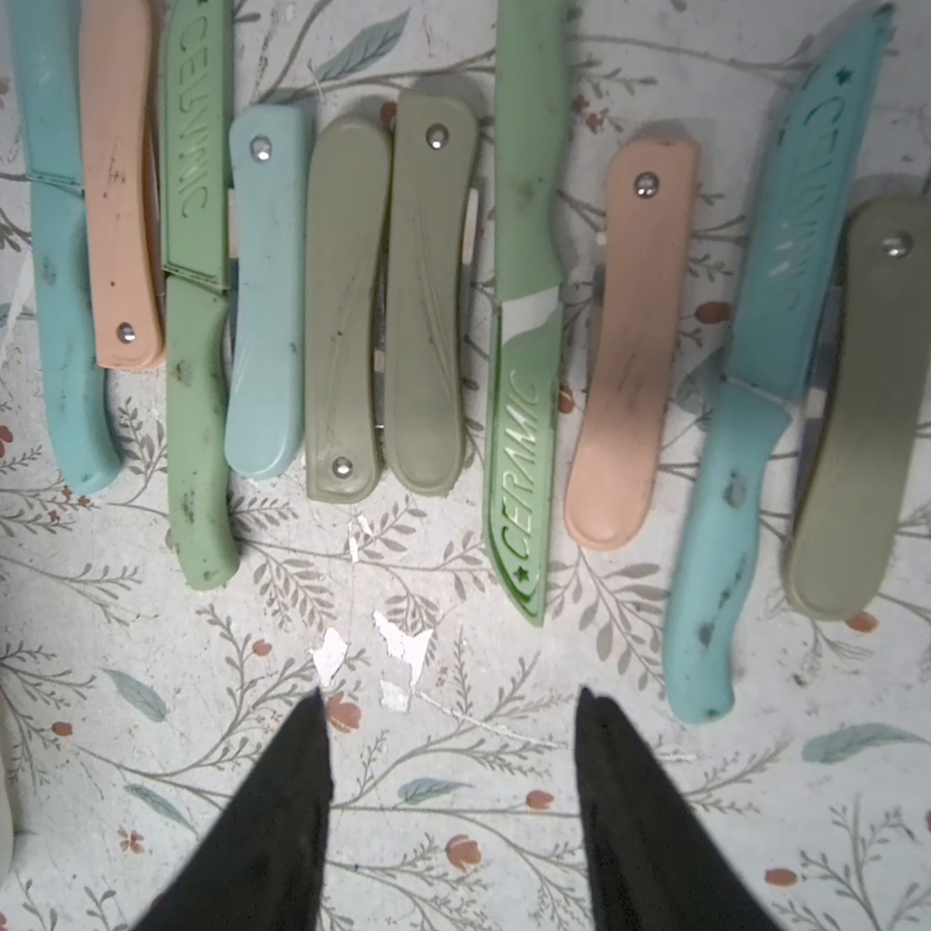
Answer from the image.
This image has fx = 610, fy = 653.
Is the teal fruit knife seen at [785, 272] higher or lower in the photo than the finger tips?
Higher.
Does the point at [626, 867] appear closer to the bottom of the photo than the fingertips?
Yes.
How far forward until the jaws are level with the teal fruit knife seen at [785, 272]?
8 cm.
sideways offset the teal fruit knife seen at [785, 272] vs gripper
8 cm right.
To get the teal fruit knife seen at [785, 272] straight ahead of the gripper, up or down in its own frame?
Up.
